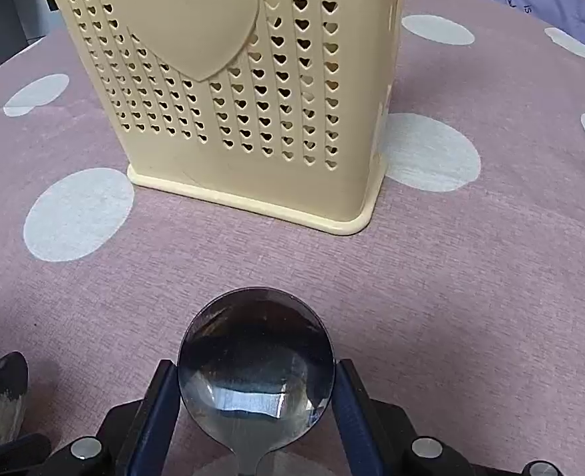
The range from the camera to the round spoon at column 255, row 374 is 4.2 inches.
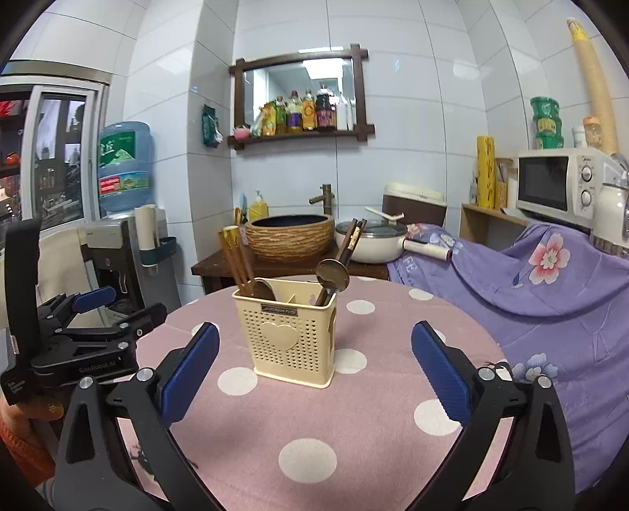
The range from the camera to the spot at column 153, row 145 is 34.2 inches.
